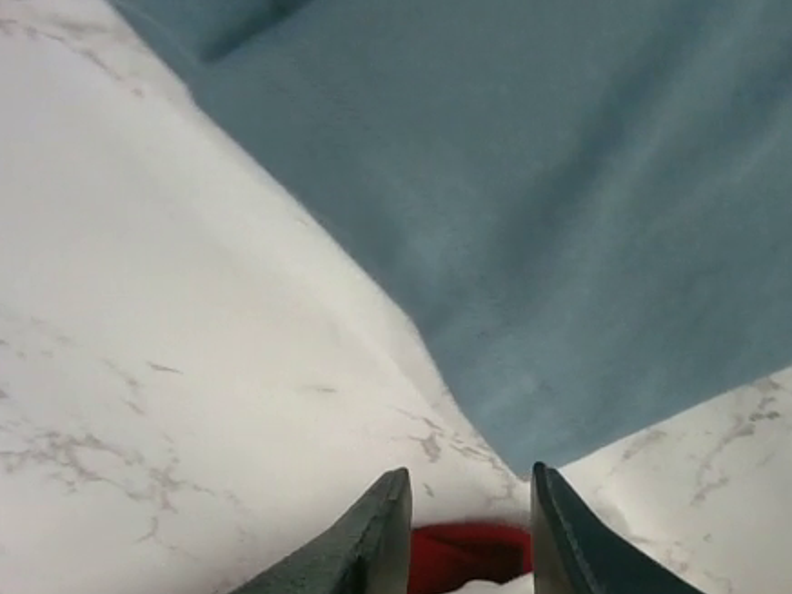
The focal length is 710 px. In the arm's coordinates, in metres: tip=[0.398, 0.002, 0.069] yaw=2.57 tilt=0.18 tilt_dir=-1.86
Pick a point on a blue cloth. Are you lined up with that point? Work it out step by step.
Blue cloth: pixel (640, 180)
Where the gripper would land: (479, 323)
Error right in the image ≈ 0.037 m
Error up in the image ≈ 0.042 m
Image right, in the arm's axes = (cos(yaw), sin(yaw)) = (cos(2.57), sin(2.57)) = (-0.841, 0.541)
Image up, in the arm's axes = (-sin(yaw), cos(yaw)) = (-0.541, -0.841)
Move = error right · image right + error up · image up = 0.037 · (-0.841, 0.541) + 0.042 · (-0.541, -0.841) = (-0.054, -0.015) m
New position = tip + move = (0.398, 0.002) + (-0.054, -0.015) = (0.344, -0.013) m
Distance to move = √((-0.054)² + (-0.015)²) = 0.056 m
Lined up (within 0.02 m)? 0.056 ≥ 0.02, so no
